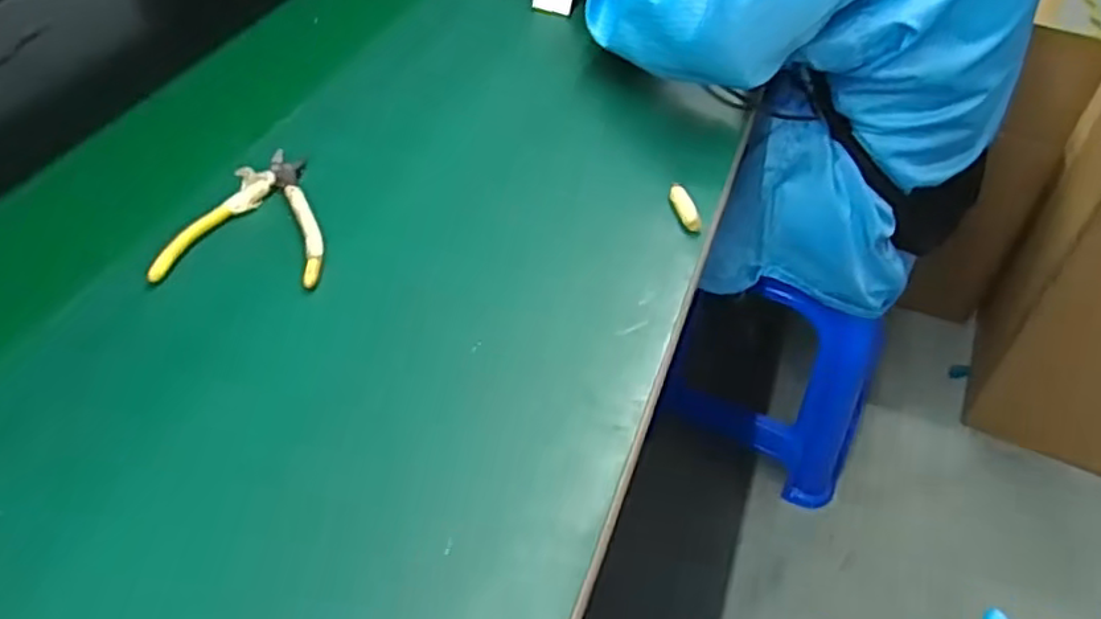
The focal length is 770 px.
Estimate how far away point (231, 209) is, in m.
0.569
